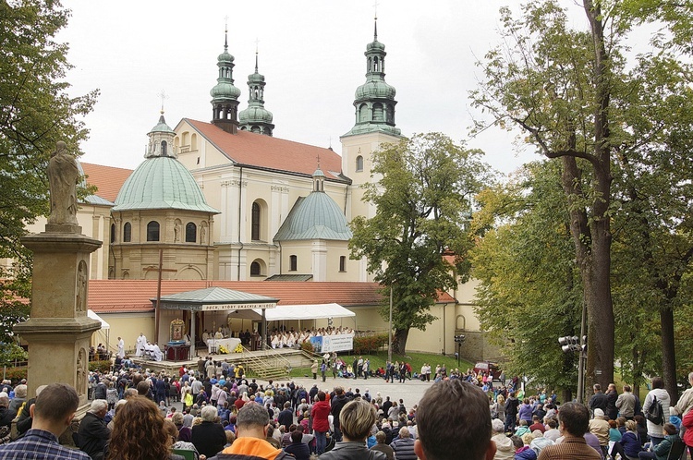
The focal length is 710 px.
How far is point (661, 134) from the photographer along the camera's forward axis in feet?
53.0

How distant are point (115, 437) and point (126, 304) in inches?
1226

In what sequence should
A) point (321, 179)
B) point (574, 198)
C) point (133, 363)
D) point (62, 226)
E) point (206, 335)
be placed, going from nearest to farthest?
point (62, 226) < point (574, 198) < point (133, 363) < point (206, 335) < point (321, 179)

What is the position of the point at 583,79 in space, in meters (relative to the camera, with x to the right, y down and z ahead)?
(4.92, -3.12, 14.73)

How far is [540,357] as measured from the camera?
2538 centimetres

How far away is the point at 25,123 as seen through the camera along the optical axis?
53.1 ft

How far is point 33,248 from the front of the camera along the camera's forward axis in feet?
30.0

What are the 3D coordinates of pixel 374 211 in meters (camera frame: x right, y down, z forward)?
(2.56, -1.64, 64.50)

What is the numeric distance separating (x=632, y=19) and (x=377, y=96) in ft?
172

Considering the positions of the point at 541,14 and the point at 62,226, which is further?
the point at 541,14

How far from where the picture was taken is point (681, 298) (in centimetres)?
1670

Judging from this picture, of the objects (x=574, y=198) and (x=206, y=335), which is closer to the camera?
(x=574, y=198)

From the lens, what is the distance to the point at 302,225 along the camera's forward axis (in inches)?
2308

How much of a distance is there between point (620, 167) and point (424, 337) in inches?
1377

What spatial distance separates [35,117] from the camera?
52.7 feet

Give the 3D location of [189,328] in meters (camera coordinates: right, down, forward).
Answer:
(-8.06, 5.07, 36.53)

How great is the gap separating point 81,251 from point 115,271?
137 feet

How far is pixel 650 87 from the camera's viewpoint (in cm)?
1599

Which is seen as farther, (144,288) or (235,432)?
(144,288)

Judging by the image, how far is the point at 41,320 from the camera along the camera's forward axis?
908 cm

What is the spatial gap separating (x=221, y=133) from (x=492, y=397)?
4134 centimetres

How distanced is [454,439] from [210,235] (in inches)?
1943

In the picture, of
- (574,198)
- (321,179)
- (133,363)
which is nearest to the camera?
(574,198)
